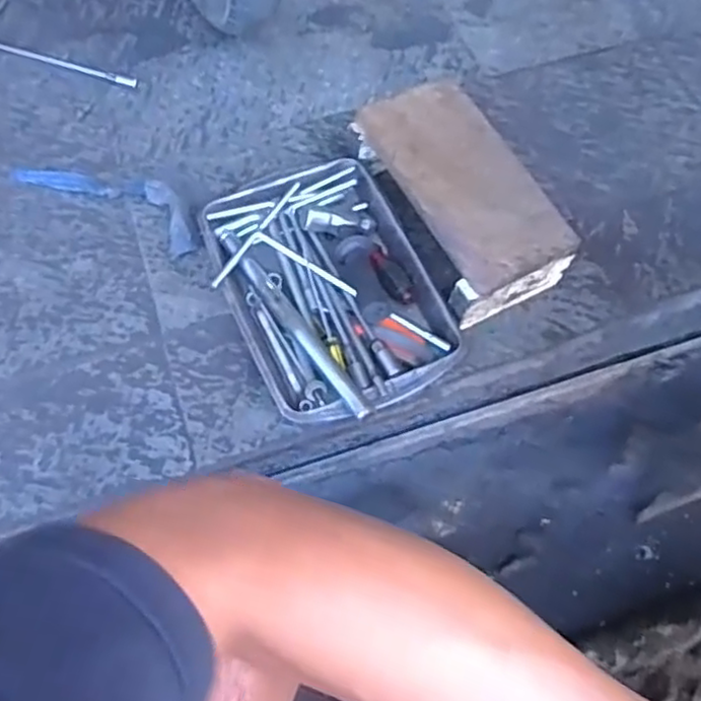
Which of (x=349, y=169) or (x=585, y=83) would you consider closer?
(x=349, y=169)

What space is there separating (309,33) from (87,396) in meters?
0.703

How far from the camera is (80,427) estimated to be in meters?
0.833

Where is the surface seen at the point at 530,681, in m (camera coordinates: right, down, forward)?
(0.073, 0.134, 0.279)

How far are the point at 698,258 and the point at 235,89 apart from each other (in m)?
0.728

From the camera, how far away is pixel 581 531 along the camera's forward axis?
0.845 m

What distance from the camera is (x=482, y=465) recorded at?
0.878 metres

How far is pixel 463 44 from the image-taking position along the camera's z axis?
1.152 meters

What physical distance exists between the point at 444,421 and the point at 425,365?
8.1cm

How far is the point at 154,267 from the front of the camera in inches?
36.88

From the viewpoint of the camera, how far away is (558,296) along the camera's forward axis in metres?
0.940

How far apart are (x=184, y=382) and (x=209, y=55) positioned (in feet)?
1.885

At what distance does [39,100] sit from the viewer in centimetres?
106.2

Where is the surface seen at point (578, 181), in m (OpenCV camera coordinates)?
(0.338, -0.250, 1.031)

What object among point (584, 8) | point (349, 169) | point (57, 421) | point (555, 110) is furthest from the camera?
point (584, 8)

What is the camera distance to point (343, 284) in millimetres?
889

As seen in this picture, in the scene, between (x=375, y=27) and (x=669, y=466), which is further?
(x=375, y=27)

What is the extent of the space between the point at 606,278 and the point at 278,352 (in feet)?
1.516

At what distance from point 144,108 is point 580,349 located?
739 millimetres

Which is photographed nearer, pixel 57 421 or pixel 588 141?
pixel 57 421

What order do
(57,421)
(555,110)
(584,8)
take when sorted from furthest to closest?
(584,8) → (555,110) → (57,421)

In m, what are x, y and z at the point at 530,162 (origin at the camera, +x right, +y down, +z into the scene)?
(0.263, -0.275, 1.021)

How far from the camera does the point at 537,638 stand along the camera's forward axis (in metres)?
0.290
